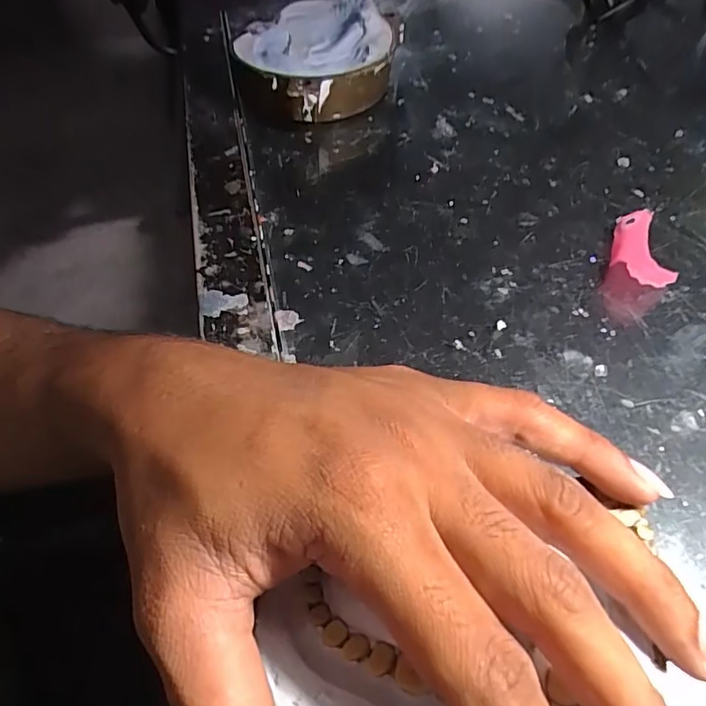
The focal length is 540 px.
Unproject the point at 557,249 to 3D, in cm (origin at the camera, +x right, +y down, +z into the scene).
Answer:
(9.8, -5.0, 26.6)

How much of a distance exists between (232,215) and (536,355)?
0.16 m

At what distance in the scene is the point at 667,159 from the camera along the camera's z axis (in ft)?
1.03

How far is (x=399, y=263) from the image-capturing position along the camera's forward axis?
25.6 cm

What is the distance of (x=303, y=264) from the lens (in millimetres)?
257

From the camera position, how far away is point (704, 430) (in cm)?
21.1

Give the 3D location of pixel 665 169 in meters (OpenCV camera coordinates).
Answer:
(0.172, -0.101, 0.307)

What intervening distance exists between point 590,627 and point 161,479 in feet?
0.34

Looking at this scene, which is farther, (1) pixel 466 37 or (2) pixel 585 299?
(1) pixel 466 37

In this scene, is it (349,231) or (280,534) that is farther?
(349,231)

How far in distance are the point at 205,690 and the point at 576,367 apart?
0.588 ft

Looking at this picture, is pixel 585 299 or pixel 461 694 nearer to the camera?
pixel 461 694

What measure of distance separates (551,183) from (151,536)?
265 mm

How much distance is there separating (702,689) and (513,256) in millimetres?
177

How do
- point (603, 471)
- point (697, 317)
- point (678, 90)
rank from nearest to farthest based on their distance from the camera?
point (603, 471), point (697, 317), point (678, 90)

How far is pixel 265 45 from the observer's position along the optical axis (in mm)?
325

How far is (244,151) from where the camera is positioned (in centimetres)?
31.4

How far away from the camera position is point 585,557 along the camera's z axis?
0.443 feet

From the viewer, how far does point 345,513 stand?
11.4cm

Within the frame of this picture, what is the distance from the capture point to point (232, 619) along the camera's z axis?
122 mm

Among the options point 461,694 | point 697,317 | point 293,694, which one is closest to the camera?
point 461,694

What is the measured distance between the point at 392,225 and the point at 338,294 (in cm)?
5.1

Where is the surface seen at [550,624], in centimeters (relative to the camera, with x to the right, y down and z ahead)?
(4.2, 5.8, 11.7)
